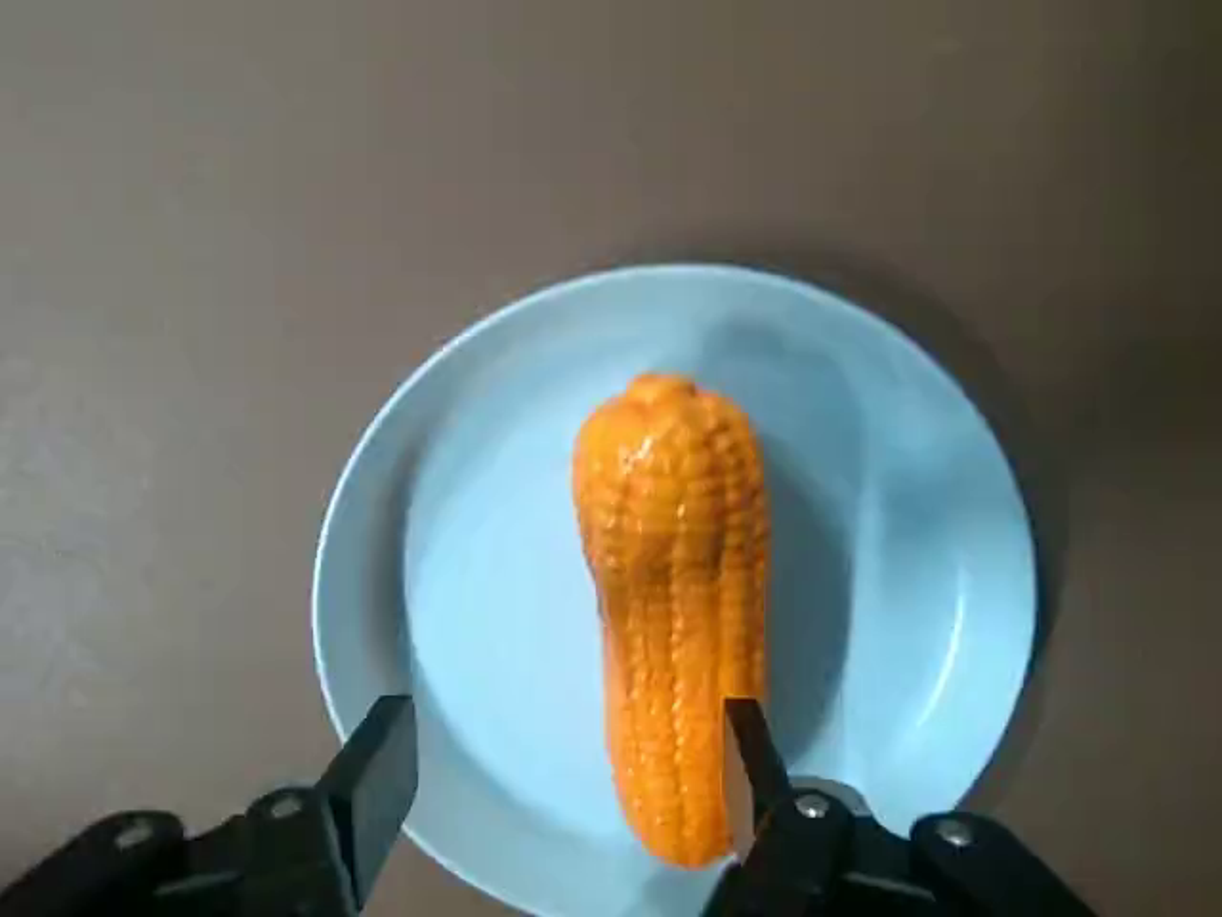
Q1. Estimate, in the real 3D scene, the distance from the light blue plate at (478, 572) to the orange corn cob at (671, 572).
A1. Somewhere around 0.067 m.

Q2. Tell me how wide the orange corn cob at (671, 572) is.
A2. 0.037 m wide.

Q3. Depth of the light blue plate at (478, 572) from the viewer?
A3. About 0.203 m.

